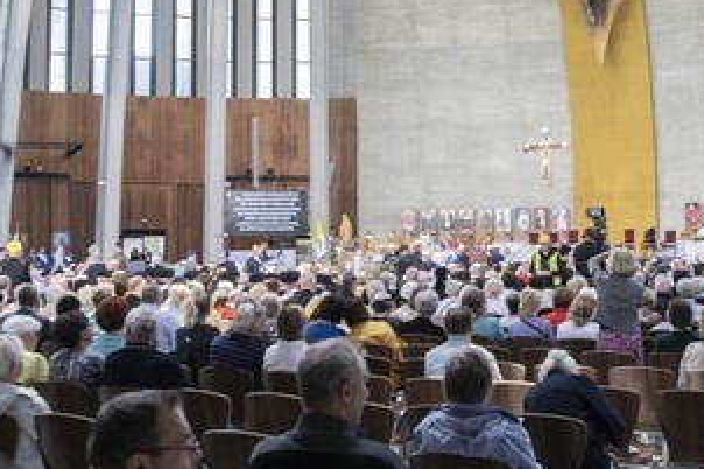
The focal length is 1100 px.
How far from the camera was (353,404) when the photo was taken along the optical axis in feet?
12.9

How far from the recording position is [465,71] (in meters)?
29.6

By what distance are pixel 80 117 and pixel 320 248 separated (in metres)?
9.58

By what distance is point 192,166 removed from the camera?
3105 cm

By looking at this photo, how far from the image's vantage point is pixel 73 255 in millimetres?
29688

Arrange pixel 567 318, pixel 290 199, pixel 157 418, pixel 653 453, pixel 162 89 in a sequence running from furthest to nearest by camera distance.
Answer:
pixel 162 89, pixel 290 199, pixel 567 318, pixel 653 453, pixel 157 418

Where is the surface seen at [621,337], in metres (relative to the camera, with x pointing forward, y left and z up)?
(9.00, -2.22, -0.84)

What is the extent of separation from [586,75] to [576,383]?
2372 cm

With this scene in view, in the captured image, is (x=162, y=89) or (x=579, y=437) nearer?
(x=579, y=437)

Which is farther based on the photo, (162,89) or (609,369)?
(162,89)

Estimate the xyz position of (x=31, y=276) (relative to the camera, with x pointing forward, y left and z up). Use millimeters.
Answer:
(16624, 4755, -610)

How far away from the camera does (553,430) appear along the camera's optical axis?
5.66 m

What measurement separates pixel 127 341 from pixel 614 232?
2227cm

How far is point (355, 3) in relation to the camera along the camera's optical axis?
3032cm

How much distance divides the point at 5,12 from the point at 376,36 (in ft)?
35.2

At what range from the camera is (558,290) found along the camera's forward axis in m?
11.4

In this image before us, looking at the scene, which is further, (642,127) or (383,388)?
(642,127)

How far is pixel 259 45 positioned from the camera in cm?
3226

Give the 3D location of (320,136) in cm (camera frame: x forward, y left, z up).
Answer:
(2556, 72, 229)

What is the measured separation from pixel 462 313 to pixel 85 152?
2448 centimetres

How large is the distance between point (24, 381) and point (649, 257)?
17.4 meters

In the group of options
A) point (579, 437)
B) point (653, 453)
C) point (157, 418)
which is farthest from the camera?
point (653, 453)

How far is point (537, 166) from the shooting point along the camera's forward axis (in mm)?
29180
